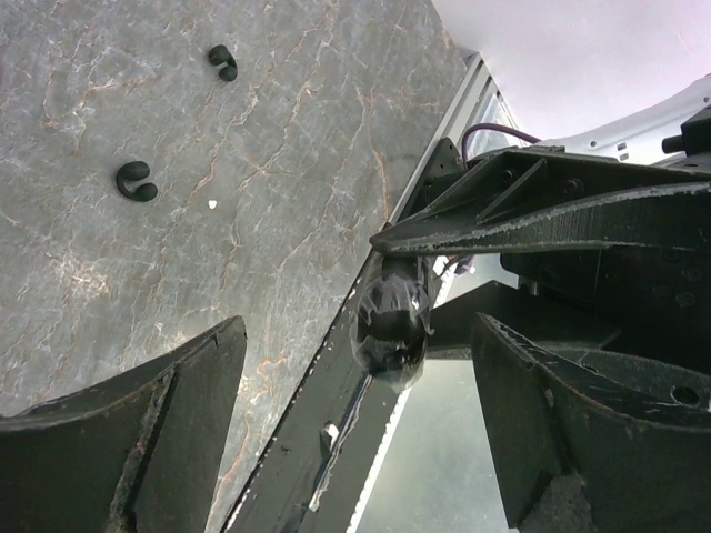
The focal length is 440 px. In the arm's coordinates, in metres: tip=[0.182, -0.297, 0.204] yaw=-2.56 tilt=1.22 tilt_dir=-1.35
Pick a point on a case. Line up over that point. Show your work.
Case: pixel (390, 322)
Spot straight below the gripper: (356, 322)
Offset right in the picture ≈ -0.003 m
Offset up in the picture ≈ -0.001 m
Picture right, in the arm's axes = (cos(yaw), sin(yaw)) = (cos(-2.56), sin(-2.56)) = (-0.836, -0.549)
Picture up, in the arm's axes = (-sin(yaw), cos(yaw)) = (0.549, -0.836)
Move = offset right × picture right + offset up × picture up = -0.003 × (-0.836, -0.549) + (-0.001) × (0.549, -0.836) = (0.002, 0.002) m
New position = tip + move = (0.182, -0.297) + (0.002, 0.002) = (0.184, -0.295) m
Distance to move = √(0.002² + 0.002²) = 0.003 m
Lined up to begin with (within 0.02 m)? 0.003 < 0.02, so yes
